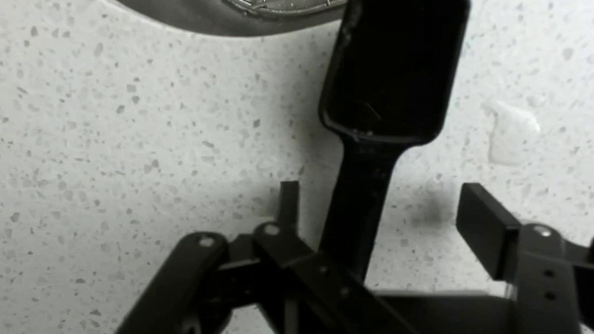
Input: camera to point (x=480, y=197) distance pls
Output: I'd say 14.5 centimetres.
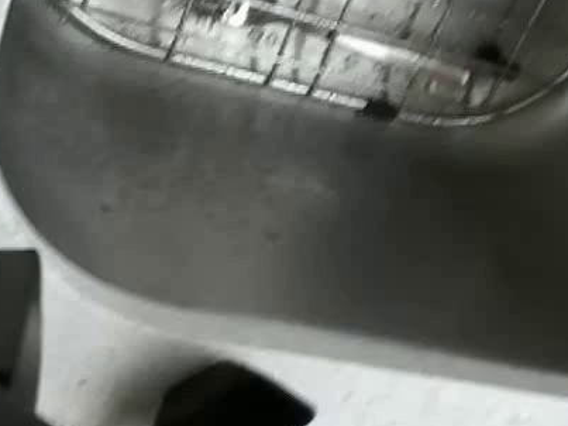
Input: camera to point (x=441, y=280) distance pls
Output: I'd say 52.8 centimetres.
